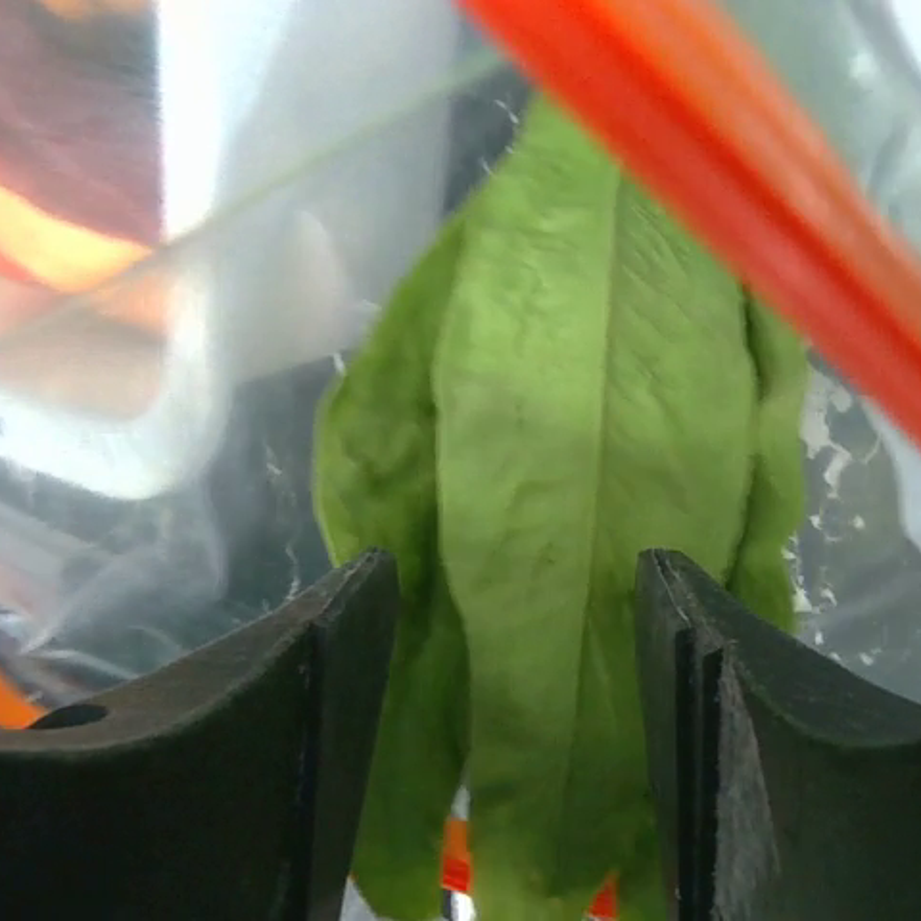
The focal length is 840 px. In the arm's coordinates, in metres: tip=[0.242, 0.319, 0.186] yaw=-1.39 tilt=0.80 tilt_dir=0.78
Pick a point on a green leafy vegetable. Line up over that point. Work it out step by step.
Green leafy vegetable: at (590, 482)
Spot straight below the gripper: (513, 564)
Error right in the image ≈ 0.007 m
Error up in the image ≈ 0.013 m
Image right, in the arm's axes = (cos(yaw), sin(yaw)) = (cos(-1.39), sin(-1.39)) = (0.180, -0.984)
Image up, in the arm's axes = (-sin(yaw), cos(yaw)) = (0.984, 0.180)
Move = error right × image right + error up × image up = 0.007 × (0.180, -0.984) + 0.013 × (0.984, 0.180) = (0.014, -0.005) m
New position = tip + move = (0.242, 0.319) + (0.014, -0.005) = (0.256, 0.314) m
Length of the move = √(0.014² + (-0.005)²) = 0.015 m
Lined up to begin with (within 0.02 m)? 0.015 < 0.02, so yes
